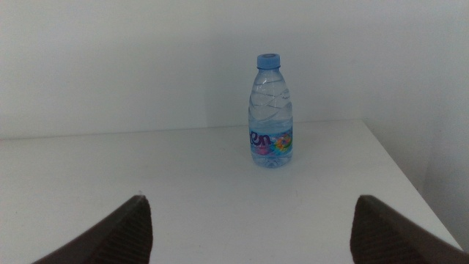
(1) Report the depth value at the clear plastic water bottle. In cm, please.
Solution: 46.7 cm
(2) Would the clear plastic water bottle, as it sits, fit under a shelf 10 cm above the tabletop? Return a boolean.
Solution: False
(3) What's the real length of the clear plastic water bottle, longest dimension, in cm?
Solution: 16.6 cm
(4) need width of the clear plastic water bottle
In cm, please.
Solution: 6.2 cm
